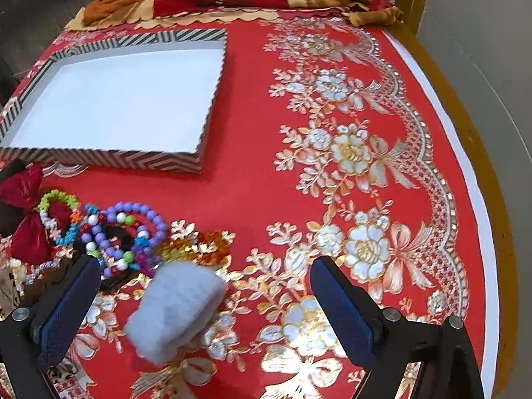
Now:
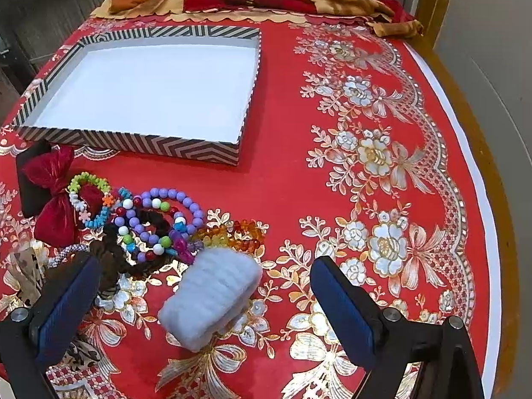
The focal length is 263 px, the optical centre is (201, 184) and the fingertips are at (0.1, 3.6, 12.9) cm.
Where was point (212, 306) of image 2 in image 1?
[174, 320]
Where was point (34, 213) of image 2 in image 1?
[11, 232]
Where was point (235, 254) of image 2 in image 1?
[194, 268]
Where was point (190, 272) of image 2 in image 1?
[151, 287]
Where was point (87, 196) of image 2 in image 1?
[57, 214]
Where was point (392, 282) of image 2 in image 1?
[373, 287]
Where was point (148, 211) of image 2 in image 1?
[113, 226]
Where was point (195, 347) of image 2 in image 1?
[160, 360]
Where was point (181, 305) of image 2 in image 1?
[145, 320]
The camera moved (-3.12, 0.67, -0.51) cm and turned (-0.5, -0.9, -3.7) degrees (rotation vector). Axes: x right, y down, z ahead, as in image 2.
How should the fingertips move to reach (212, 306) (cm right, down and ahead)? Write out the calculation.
In image 1: (174, 320)
Lens distortion: too large to triangulate
Depth: about 16.7 cm
Right of the camera: about 0.7 cm
Down from the camera: about 8.3 cm
From the fingertips = (right, down, depth) - fingertips = (0.7, 8.3, 16.7) - (0.1, 3.6, 12.9) = (0.6, 4.7, 3.8) cm
Would the fingertips close on that exact spot? no
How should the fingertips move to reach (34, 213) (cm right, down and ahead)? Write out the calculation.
In image 1: (11, 232)
Lens distortion: too large to triangulate
Depth: about 24.1 cm
Right of the camera: about -17.9 cm
Down from the camera: about 3.1 cm
From the fingertips = (right, down, depth) - fingertips = (-17.9, 3.1, 24.1) - (0.1, 3.6, 12.9) = (-18.0, -0.5, 11.2) cm
Would the fingertips close on that exact spot? no
